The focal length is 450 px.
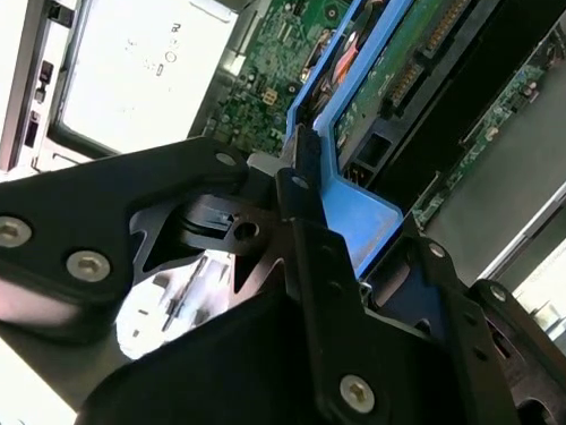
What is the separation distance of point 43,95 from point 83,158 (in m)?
0.044

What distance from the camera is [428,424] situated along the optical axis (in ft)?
0.235

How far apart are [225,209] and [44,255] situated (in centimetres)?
4.3

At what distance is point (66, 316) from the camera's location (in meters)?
0.066

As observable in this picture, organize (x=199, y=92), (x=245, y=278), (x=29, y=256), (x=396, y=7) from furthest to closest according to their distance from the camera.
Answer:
(x=199, y=92)
(x=396, y=7)
(x=245, y=278)
(x=29, y=256)

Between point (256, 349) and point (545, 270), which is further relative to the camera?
point (545, 270)

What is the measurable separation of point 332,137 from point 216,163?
56 millimetres

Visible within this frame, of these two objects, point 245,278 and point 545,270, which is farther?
point 545,270

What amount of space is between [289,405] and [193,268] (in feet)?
1.591

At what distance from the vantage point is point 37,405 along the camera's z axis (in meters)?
0.066

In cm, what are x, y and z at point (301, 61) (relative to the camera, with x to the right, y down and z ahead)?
(1.7, -13.5, 40.0)

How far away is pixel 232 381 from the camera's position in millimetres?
65

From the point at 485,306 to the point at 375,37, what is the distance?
9.0 centimetres

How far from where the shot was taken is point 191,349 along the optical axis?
0.067 meters

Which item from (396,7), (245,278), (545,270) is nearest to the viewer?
(245,278)

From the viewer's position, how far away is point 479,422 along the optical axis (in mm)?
68

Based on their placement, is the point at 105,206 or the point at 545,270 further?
the point at 545,270

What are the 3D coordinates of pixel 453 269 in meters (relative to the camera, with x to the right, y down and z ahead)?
(0.046, 0.015, 0.118)

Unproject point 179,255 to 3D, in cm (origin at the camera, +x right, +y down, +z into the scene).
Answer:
(-2.3, 1.0, 10.4)

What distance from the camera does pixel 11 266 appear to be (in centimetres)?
6.4

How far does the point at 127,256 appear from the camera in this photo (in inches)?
2.90

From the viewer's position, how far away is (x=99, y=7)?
254mm

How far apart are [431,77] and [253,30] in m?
0.306
